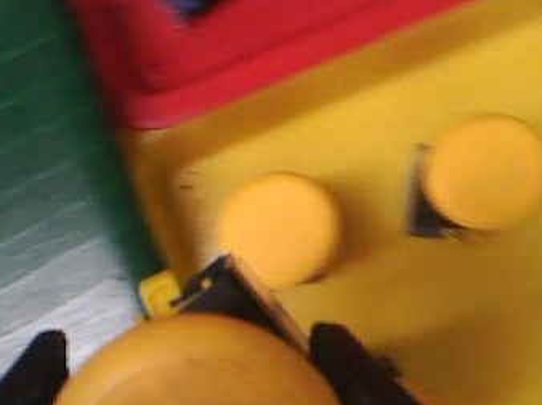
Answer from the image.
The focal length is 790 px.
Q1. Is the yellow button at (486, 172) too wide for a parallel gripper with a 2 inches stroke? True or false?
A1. False.

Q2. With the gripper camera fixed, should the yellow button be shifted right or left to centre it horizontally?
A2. Left.

